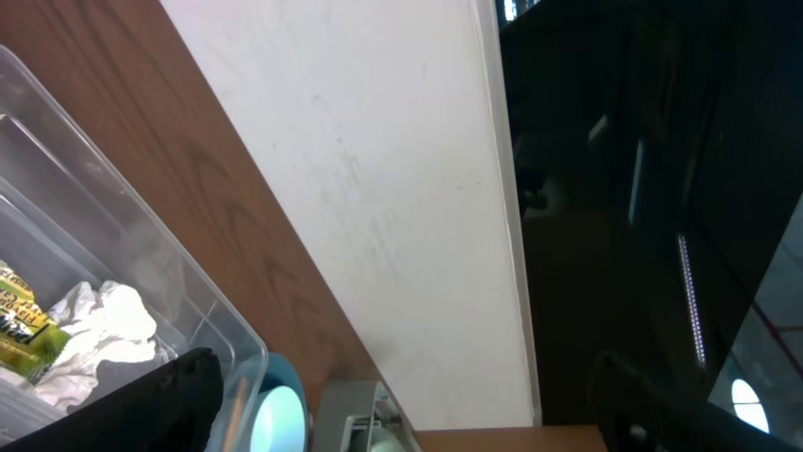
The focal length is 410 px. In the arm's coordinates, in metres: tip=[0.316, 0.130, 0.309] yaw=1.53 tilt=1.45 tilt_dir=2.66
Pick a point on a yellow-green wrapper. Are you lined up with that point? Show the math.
Yellow-green wrapper: pixel (34, 339)
Spot straight below the gripper: left of the picture
Error right in the picture: about 0.097 m
Error up in the picture: about 0.075 m
Picture right, in the arm's axes = (cos(yaw), sin(yaw)) = (cos(1.53), sin(1.53)) = (0.041, 0.999)
Picture up, in the arm's axes = (-sin(yaw), cos(yaw)) = (-0.999, 0.041)
Move = error right * picture right + error up * picture up = 0.097 * (0.041, 0.999) + 0.075 * (-0.999, 0.041) = (-0.071, 0.100) m
New position = tip + move = (0.316, 0.130) + (-0.071, 0.100) = (0.245, 0.230) m
Distance to move = sqrt((-0.071)^2 + 0.100^2) = 0.123 m
Lined up (within 0.02 m)? 0.123 >= 0.02, so no
